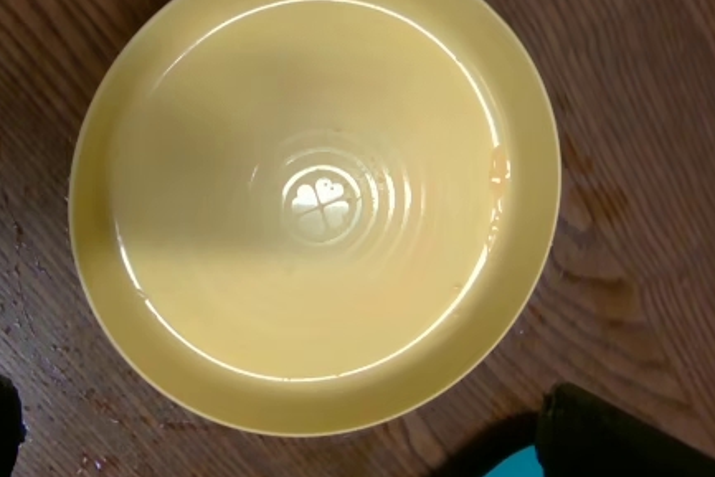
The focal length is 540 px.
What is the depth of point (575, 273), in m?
0.260
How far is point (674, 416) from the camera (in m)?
0.294
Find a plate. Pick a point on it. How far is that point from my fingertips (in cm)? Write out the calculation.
Where the fingertips would meet: pixel (275, 406), depth ~ 9.5 cm
Plate: pixel (316, 182), depth ~ 22.1 cm
Ahead = object depth - fingertip depth = 22.1 - 9.5 = 12.6 cm
Right of the fingertips ~ 1.5 cm
Down from the fingertips ~ -4.8 cm
Total distance = sqrt(ahead**2 + right**2 + down**2) = sqrt(12.6**2 + 1.5**2 + (-4.8)**2) = 13.6 cm
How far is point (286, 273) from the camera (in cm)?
22.8
